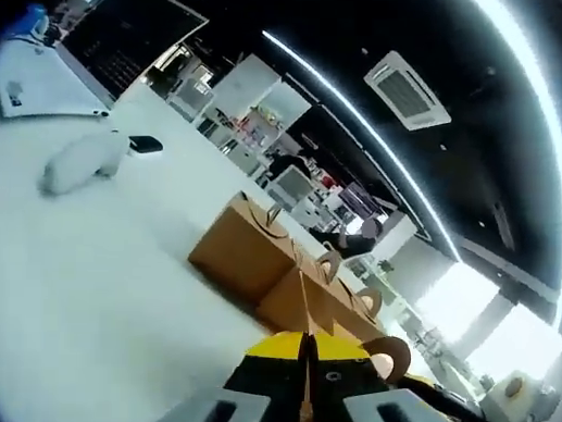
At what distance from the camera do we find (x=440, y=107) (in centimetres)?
167.3

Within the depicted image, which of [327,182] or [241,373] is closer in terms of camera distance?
[241,373]

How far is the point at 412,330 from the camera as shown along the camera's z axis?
11.353 feet

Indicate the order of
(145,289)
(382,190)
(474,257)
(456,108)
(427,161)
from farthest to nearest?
(382,190) > (474,257) > (427,161) > (456,108) > (145,289)

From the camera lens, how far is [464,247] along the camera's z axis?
3.52 metres

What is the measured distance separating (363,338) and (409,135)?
3404 mm

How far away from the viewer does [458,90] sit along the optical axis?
4.824 ft

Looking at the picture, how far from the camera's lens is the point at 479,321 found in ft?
8.74

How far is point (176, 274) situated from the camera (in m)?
0.21

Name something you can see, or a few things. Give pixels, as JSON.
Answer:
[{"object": "table", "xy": [100, 308]}]

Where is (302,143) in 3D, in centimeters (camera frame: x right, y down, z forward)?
(51.6, -168.9, 551.1)

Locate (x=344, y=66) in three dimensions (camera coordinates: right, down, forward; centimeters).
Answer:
(82.3, -204.9, 268.2)

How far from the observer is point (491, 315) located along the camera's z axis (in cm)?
251.6

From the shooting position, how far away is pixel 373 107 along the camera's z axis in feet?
9.94

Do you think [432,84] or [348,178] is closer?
[432,84]

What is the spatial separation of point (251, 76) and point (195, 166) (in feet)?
15.65

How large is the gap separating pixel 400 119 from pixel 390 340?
296.3 centimetres

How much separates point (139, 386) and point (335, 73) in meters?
3.75
